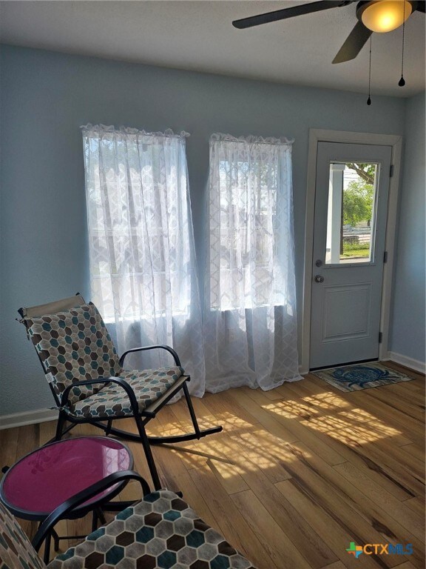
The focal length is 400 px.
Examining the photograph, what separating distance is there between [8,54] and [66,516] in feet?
8.78

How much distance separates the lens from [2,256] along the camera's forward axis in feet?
8.73

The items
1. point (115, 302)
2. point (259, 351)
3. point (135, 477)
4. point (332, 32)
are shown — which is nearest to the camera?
point (135, 477)

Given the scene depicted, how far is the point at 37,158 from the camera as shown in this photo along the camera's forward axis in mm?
2676

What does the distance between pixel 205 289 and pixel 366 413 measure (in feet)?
5.09

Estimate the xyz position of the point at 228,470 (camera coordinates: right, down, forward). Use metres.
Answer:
(0.09, 1.08, 2.32)

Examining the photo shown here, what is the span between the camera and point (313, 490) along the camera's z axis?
7.00 feet

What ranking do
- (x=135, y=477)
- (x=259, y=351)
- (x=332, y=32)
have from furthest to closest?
(x=259, y=351), (x=332, y=32), (x=135, y=477)

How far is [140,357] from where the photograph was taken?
308 cm

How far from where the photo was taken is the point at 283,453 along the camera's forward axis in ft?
8.11

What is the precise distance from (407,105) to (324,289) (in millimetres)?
1918

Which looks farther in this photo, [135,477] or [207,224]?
[207,224]

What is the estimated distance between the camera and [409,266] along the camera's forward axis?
385 cm

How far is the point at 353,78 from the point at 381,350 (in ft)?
8.37

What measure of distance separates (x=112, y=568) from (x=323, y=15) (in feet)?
8.74

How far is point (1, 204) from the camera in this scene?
261cm

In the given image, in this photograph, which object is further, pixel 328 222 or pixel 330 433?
pixel 328 222

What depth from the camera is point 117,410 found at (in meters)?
2.03

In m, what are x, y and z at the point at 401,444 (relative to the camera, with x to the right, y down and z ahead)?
(1.22, 1.03, 2.56)

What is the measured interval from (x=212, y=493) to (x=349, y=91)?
3.39 m

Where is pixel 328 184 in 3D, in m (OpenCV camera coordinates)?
(1.04, -0.90, 3.58)

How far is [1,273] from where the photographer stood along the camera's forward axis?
267 cm
